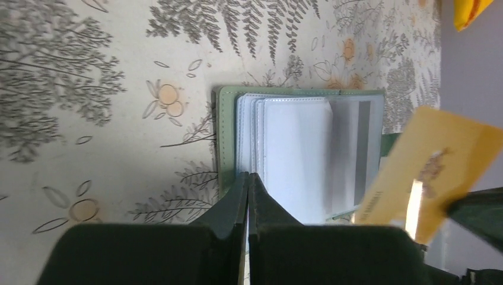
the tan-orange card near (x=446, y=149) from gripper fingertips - 11.2 cm.
